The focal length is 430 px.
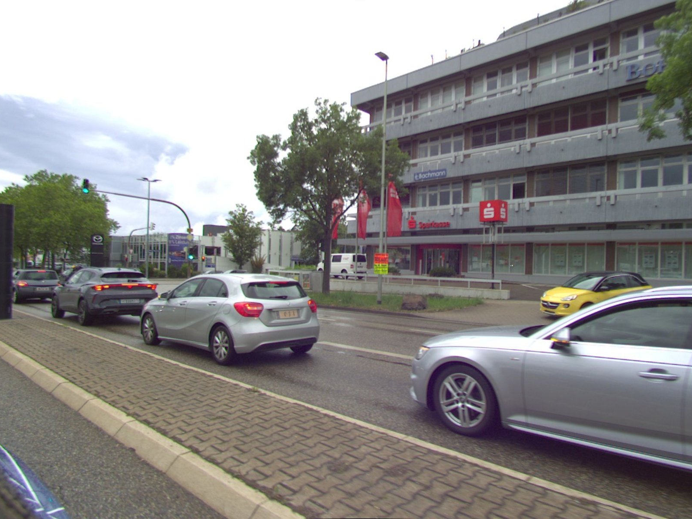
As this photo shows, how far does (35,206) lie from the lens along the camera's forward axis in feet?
192

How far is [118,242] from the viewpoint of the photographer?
79.0m

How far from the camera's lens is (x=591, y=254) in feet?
88.4

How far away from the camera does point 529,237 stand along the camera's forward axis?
89.7 ft

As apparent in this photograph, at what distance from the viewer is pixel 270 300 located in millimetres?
6854

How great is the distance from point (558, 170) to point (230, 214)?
1992 inches

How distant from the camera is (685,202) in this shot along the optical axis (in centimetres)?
2209

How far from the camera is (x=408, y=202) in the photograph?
36.6m

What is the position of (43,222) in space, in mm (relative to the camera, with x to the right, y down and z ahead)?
(-38152, -4493, 56103)

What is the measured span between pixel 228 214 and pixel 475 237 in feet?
154

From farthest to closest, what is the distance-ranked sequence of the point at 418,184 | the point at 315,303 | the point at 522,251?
the point at 418,184 → the point at 522,251 → the point at 315,303

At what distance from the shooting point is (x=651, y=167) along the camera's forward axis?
24279mm

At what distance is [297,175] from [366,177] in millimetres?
4793

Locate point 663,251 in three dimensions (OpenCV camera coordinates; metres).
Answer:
(18.10, -0.41, 23.87)

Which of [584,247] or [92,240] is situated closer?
[584,247]

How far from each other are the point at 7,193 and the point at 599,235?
227 feet

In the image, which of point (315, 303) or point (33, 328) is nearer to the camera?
point (315, 303)

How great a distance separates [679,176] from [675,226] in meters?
2.75

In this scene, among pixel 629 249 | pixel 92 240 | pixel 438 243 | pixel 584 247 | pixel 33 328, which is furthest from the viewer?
pixel 92 240

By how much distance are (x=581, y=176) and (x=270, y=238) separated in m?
56.1

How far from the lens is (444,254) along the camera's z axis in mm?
33569

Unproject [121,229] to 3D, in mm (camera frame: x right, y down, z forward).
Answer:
(-39517, -5238, 77784)

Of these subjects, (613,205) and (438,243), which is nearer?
(613,205)
